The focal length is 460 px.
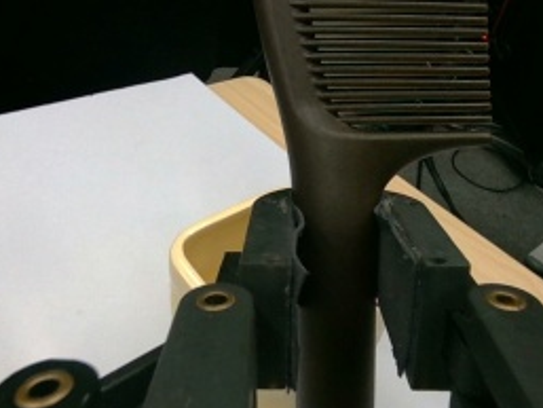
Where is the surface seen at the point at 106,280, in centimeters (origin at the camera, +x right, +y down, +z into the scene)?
(-11.2, 5.2, 32.0)

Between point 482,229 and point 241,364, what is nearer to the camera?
point 241,364

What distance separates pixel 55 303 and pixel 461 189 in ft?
4.841

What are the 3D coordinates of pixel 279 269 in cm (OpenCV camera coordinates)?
(0.1, 1.0, 7.3)

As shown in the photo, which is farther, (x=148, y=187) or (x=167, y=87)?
(x=167, y=87)

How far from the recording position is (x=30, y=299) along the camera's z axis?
304 mm

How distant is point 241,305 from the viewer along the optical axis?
6.9 cm

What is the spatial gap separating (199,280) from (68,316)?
15.2 cm

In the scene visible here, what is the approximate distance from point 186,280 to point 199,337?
0.128 m

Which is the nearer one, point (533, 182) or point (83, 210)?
point (83, 210)

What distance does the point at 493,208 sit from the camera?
1.480m

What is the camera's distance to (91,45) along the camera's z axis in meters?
0.872

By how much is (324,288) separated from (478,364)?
0.037 meters

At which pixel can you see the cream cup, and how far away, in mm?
(203,244), 217 mm

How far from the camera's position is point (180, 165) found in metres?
0.422

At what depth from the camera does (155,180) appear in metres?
0.403

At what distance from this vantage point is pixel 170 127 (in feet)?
1.531

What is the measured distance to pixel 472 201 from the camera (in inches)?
58.87

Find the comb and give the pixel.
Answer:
[385,45]
